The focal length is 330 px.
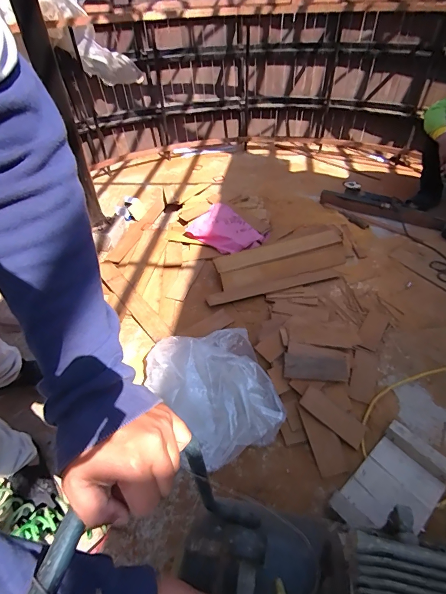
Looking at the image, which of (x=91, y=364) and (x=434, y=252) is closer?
(x=91, y=364)

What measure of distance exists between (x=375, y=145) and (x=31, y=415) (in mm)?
2675

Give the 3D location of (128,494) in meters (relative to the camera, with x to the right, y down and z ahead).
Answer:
(-0.075, 0.157, 0.260)

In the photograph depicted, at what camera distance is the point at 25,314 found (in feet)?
0.897

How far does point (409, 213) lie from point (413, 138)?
84.8 cm

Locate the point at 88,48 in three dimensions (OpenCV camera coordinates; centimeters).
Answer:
(-80.6, -149.3, 196.5)

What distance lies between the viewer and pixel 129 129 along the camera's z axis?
2.466m

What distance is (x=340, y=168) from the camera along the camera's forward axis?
232.3 centimetres

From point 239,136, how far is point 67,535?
282.4 cm

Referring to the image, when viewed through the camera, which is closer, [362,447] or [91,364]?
[91,364]

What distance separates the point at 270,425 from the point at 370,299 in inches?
28.94

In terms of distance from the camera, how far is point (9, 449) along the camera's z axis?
2.635ft

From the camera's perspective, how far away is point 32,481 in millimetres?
825

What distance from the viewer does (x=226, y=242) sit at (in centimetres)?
156.7

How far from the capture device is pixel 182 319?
1320 mm

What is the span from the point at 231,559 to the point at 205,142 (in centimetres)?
271.3

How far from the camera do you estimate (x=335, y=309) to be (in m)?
1.342

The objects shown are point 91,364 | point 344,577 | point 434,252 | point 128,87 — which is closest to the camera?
point 91,364

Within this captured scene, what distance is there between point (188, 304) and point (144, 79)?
1964 millimetres

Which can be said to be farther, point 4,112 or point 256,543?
point 256,543

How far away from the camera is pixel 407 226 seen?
69.56 inches

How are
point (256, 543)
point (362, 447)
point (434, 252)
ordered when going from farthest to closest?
1. point (434, 252)
2. point (362, 447)
3. point (256, 543)

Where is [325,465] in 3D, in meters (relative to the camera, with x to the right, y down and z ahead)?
(0.280, 0.459, 0.894)
